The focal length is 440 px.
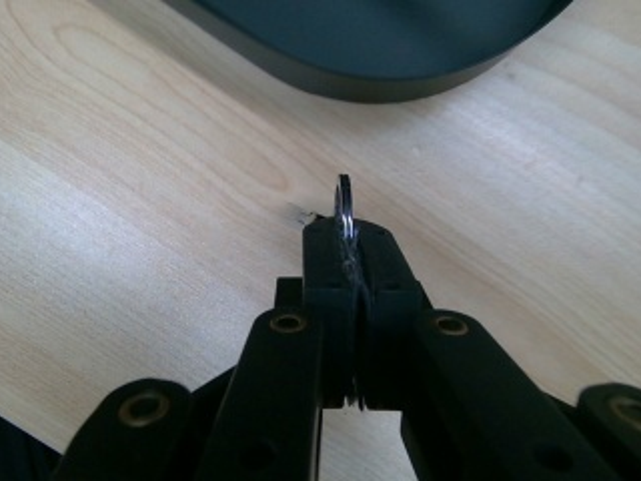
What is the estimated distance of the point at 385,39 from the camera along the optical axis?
0.526ft

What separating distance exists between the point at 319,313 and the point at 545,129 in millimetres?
129

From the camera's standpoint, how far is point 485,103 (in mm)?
162

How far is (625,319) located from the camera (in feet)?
0.552

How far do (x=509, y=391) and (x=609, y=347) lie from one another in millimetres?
142

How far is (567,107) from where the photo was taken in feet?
0.534

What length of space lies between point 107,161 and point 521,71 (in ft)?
0.517

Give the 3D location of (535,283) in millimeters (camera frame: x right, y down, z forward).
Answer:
(81, 16, 167)

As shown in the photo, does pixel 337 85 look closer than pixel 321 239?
No

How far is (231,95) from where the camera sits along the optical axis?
16.0 cm

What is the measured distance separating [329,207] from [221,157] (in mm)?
44

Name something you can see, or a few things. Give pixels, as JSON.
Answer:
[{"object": "thin metal ring", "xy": [345, 205]}]

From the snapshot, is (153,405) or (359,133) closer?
(153,405)

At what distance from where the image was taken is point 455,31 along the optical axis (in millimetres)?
160

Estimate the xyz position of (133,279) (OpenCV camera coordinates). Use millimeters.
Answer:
(-71, 15, 163)

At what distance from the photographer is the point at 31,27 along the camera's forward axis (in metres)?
0.157

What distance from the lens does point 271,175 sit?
0.532ft

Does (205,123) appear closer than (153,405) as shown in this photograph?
No
